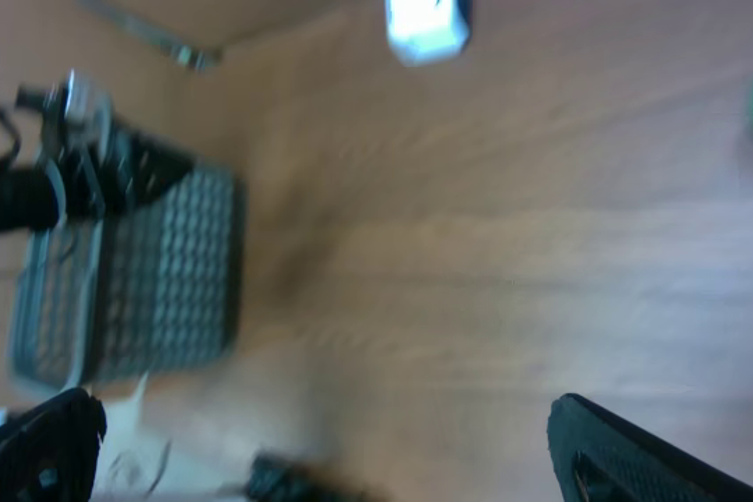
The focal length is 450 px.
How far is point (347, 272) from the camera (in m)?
0.66
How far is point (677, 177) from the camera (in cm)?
42.0
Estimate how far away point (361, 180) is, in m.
0.67
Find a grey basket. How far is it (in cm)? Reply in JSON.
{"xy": [130, 285], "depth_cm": 62.9}
